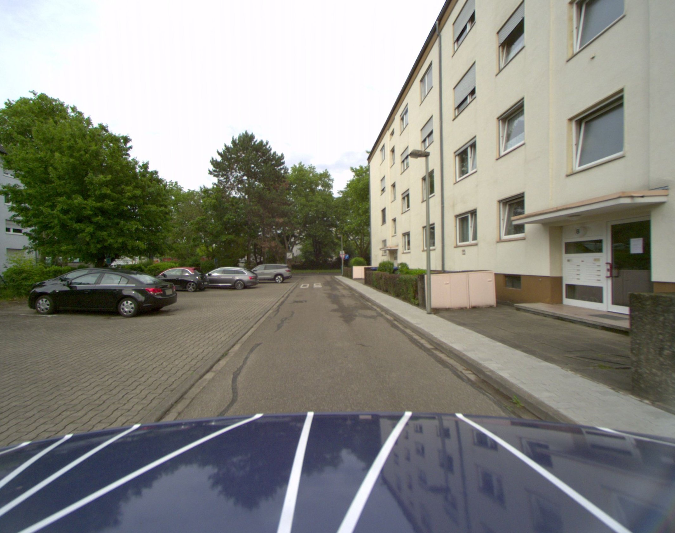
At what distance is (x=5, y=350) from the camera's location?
17.5 feet

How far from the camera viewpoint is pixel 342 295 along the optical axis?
15.0m

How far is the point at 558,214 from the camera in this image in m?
6.78

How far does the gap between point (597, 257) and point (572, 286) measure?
1.09 meters

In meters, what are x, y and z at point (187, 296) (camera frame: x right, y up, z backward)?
(-8.11, -1.63, -14.80)

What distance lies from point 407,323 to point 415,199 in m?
12.1

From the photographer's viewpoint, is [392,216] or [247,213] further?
[247,213]

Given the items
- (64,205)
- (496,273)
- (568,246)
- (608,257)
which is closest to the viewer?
(608,257)

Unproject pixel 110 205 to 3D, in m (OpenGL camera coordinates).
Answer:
(-12.32, 3.30, -14.50)

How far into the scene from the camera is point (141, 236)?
662 inches

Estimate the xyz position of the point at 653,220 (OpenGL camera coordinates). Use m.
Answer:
(5.61, 0.82, -5.78)

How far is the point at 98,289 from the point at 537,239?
43.1ft

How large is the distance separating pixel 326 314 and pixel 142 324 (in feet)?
18.2

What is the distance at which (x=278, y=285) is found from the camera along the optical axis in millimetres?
23005

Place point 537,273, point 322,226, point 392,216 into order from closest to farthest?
1. point 537,273
2. point 392,216
3. point 322,226

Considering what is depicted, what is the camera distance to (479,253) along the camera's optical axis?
11303mm

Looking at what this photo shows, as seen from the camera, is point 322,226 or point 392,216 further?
point 322,226

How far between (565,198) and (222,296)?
14543mm

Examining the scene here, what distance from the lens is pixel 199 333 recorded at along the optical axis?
6.95 meters

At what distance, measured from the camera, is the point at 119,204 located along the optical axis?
15459 mm

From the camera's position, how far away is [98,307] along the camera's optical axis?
8428 millimetres

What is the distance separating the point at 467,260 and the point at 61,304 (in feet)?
47.5

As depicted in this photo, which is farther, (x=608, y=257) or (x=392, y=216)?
(x=392, y=216)
